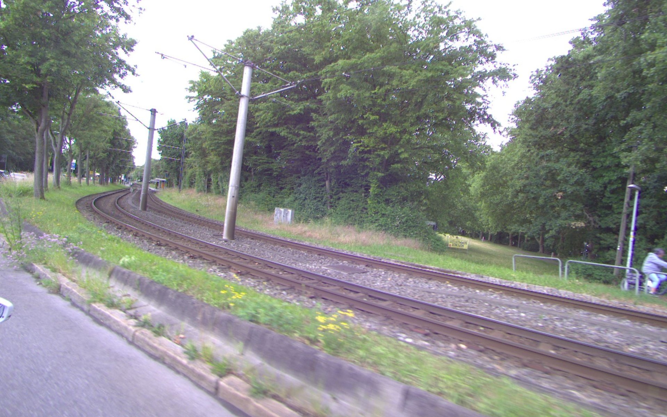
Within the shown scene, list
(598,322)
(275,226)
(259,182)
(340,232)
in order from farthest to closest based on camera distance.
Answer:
(259,182)
(275,226)
(340,232)
(598,322)

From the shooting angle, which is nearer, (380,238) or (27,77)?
(27,77)

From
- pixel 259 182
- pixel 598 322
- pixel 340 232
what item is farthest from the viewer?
pixel 259 182

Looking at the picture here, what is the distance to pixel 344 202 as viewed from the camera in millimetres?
22000

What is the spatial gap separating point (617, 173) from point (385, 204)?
10.9m

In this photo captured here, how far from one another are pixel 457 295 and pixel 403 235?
39.4ft

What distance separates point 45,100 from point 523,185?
22.0 m

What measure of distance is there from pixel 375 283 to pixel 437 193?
12.6 metres

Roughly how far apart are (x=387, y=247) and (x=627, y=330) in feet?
32.3

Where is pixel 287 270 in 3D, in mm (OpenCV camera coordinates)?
(-1184, 1260, 8509)

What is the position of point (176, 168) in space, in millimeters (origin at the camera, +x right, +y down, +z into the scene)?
(-28306, -8577, 61169)

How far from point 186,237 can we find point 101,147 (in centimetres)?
5741

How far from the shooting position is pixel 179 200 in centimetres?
3921

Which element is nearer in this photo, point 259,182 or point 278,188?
point 278,188

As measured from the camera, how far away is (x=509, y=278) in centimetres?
1097

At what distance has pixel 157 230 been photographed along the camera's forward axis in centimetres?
1421

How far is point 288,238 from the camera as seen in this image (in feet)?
56.4

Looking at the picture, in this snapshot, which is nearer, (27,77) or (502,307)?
(502,307)

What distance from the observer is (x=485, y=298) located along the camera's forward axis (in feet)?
23.3

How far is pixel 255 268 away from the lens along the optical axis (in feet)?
28.2

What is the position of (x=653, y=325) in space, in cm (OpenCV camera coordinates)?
(605, 196, 651)

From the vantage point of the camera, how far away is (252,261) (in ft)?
30.7

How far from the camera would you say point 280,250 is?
11.8 m
